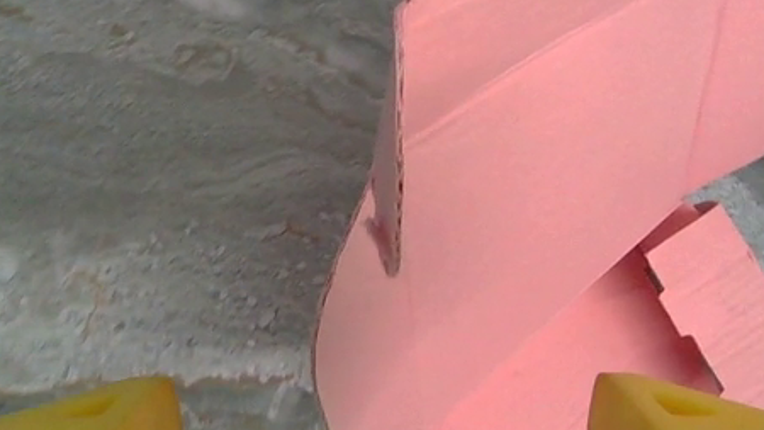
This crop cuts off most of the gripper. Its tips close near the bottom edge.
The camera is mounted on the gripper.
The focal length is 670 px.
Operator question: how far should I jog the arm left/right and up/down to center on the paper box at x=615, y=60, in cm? 6.0 cm right and 2.2 cm up, roughly.
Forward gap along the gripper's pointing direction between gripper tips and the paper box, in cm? 9.8 cm from the fingertips.
